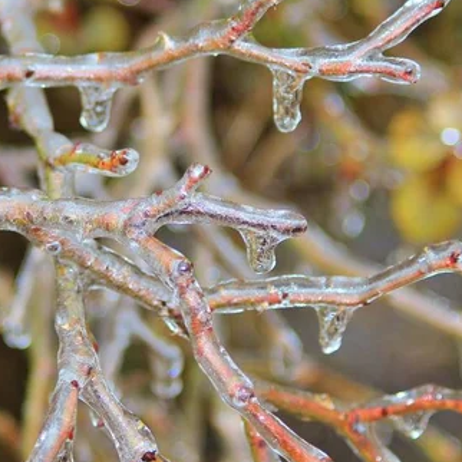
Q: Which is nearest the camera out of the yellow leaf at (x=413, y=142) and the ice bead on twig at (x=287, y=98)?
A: the ice bead on twig
